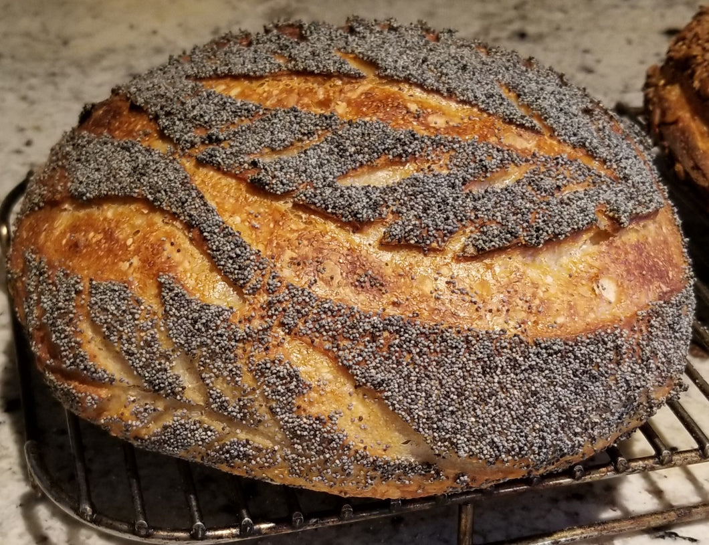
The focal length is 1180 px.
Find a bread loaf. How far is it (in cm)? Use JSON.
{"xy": [356, 261], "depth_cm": 41.1}
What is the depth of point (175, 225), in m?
0.42
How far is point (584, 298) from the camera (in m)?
0.42
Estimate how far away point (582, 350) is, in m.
0.41
